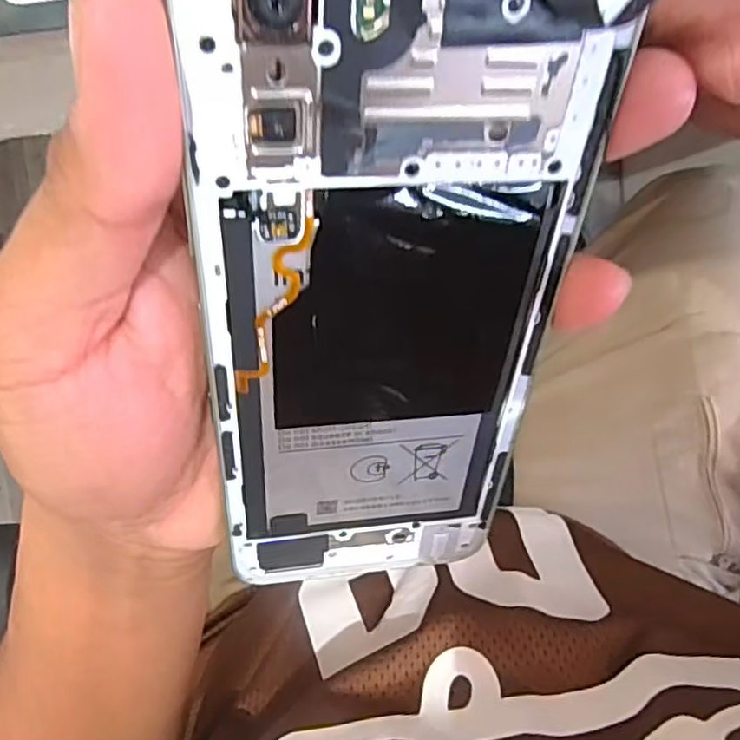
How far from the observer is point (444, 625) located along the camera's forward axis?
25.7 centimetres

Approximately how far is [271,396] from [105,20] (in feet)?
0.260

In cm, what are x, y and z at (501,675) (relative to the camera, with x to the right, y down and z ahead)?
(5.0, 11.7, 24.8)

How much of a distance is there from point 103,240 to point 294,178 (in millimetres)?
35

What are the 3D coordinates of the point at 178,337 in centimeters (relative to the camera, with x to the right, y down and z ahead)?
(-4.0, -0.6, 13.8)

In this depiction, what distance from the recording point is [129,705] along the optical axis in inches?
9.23

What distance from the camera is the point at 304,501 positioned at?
17.4 centimetres

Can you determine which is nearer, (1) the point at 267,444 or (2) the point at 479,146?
(2) the point at 479,146

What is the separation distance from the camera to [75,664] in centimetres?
21.2

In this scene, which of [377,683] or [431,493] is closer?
[431,493]

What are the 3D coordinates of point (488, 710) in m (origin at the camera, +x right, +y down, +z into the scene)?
(0.042, 0.123, 0.232)

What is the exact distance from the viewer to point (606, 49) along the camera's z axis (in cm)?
11.7

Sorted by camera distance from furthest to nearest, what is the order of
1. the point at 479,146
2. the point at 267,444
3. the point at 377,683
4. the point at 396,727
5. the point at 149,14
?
the point at 377,683, the point at 396,727, the point at 267,444, the point at 479,146, the point at 149,14

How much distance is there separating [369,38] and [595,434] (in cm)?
39.9

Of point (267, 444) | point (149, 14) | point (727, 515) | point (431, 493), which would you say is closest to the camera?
point (149, 14)

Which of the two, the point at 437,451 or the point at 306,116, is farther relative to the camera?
the point at 437,451

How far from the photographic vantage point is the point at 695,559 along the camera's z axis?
44.5cm

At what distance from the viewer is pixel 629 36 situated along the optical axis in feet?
0.382

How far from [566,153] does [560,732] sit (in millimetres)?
189

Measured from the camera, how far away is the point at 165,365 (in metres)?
0.137

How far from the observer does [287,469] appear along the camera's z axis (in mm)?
166

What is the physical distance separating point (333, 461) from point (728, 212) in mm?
447

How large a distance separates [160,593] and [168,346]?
0.104 metres
